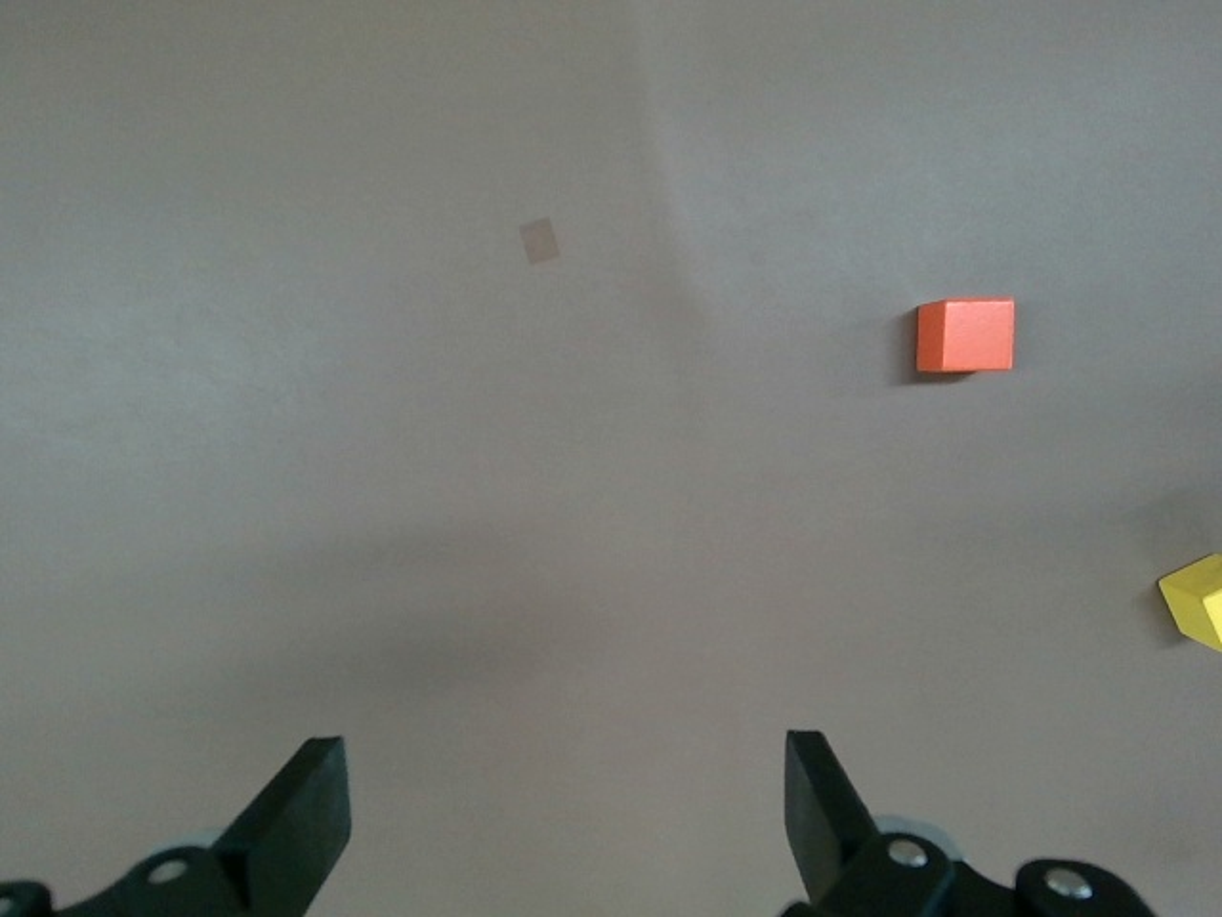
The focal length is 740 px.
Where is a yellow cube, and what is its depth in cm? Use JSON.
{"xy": [1194, 587], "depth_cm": 54.7}
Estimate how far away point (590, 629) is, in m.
0.584
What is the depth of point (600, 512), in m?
0.571
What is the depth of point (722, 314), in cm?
55.0
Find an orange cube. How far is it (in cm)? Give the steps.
Location: (965, 335)
Opposite edges: (966, 298), (966, 371)
Size in pixels = 371 - 298 = 73 px
Physical size ≈ 4.9 cm
Distance from the camera = focal length * physical size / size in pixels = 740 * 4.9 / 73 = 49.7 cm
